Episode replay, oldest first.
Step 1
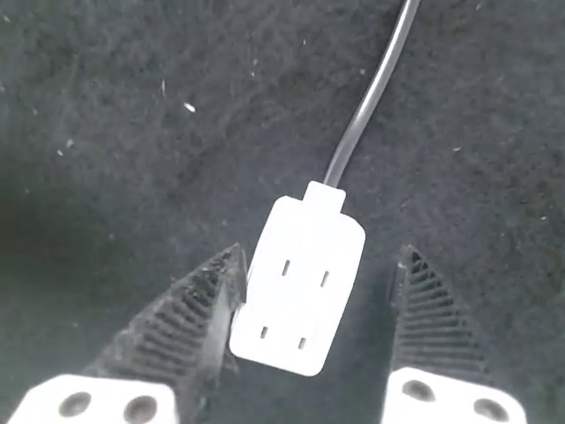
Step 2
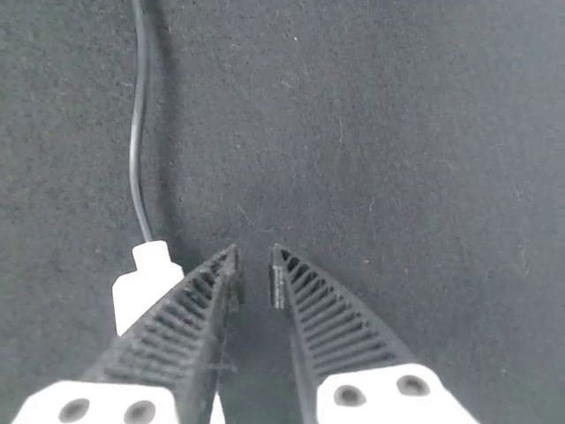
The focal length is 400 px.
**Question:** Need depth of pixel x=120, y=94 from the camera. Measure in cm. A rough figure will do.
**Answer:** 15 cm

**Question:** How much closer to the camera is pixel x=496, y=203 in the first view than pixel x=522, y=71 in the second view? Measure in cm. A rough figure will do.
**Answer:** 6 cm

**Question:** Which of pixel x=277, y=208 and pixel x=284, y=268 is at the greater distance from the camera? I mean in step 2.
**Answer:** pixel x=277, y=208

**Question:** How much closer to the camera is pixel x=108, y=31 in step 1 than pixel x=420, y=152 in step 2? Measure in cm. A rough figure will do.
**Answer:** 5 cm

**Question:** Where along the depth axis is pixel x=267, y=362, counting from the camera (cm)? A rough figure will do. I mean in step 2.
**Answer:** 16 cm

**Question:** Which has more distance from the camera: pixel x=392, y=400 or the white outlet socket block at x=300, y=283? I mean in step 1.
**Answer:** the white outlet socket block at x=300, y=283

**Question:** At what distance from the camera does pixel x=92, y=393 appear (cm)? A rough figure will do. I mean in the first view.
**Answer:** 7 cm

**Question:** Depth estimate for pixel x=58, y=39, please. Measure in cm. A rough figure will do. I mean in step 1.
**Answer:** 12 cm

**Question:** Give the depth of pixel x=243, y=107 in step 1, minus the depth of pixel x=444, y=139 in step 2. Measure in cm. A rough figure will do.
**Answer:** -5 cm

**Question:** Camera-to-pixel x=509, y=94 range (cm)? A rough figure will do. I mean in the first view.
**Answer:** 12 cm

